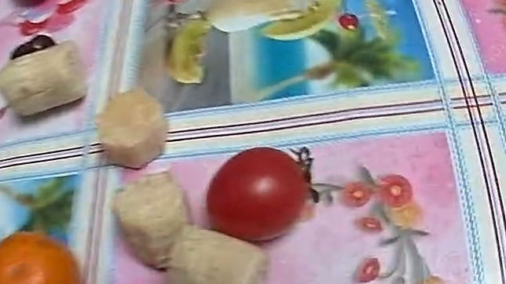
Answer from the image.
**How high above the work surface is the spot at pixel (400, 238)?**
0.0 centimeters

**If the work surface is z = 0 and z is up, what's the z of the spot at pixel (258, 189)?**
2.4 centimeters

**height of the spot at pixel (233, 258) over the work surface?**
2.2 centimeters

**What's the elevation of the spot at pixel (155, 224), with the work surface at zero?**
2.3 centimeters

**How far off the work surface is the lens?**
15.5 centimeters

